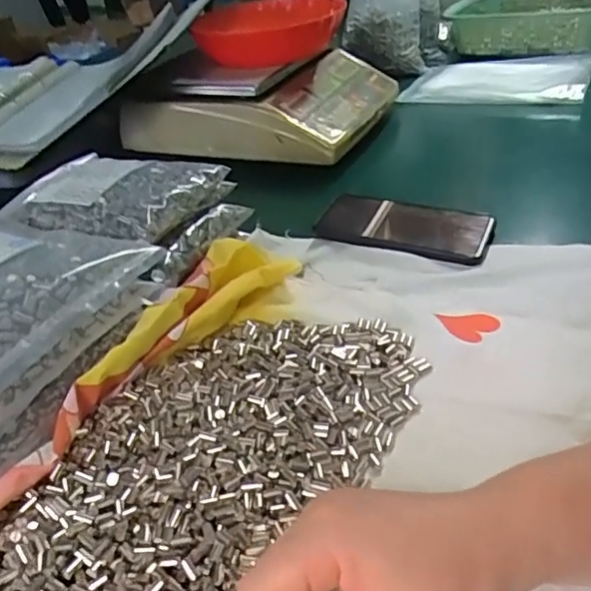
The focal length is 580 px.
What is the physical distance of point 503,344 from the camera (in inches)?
16.56

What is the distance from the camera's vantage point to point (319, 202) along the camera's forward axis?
82.4cm

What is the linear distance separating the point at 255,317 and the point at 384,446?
17.4 centimetres

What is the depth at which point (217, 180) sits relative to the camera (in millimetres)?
536

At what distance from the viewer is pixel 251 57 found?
2.802 ft

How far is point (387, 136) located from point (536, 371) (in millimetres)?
538

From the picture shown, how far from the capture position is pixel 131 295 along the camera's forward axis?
430mm

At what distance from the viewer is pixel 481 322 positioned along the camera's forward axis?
1.454 feet

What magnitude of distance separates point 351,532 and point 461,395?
0.19m

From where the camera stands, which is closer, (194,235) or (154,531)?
(154,531)

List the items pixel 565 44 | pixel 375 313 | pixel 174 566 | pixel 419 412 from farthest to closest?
pixel 565 44 → pixel 375 313 → pixel 419 412 → pixel 174 566

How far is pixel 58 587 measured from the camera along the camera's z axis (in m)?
0.28

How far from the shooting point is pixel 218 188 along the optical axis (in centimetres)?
54.5

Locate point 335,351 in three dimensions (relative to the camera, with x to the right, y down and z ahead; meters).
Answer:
(0.030, 0.042, 0.431)

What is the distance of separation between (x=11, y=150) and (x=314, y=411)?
2.033 ft

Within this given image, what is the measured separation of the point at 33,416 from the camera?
36.8 cm

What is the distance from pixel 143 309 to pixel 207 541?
18.7 centimetres

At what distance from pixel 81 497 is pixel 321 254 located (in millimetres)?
311

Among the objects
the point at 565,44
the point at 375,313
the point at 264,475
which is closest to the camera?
the point at 264,475

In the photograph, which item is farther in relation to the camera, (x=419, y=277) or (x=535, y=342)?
(x=419, y=277)

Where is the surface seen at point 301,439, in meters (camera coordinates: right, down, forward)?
(0.004, 0.090, 0.358)

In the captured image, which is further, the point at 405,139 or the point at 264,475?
the point at 405,139

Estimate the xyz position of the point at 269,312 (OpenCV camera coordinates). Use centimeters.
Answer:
(-2.2, 1.5, 48.5)
